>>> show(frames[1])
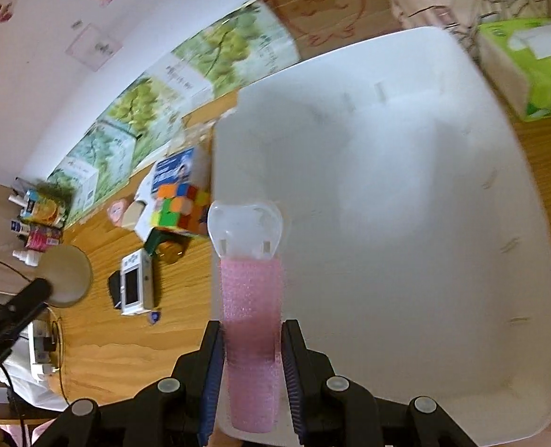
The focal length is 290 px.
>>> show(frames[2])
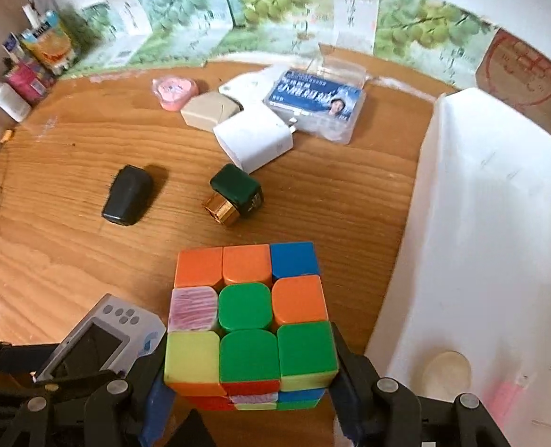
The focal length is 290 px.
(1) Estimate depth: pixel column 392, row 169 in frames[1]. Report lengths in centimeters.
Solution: roughly 26 cm
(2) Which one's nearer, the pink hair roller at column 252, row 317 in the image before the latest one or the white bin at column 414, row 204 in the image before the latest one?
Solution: the pink hair roller
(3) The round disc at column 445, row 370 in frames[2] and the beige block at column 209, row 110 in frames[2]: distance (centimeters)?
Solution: roughly 33 cm
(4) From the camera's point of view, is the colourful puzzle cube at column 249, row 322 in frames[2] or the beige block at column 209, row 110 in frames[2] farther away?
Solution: the beige block
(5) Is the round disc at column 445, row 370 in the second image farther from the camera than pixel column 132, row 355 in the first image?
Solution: no
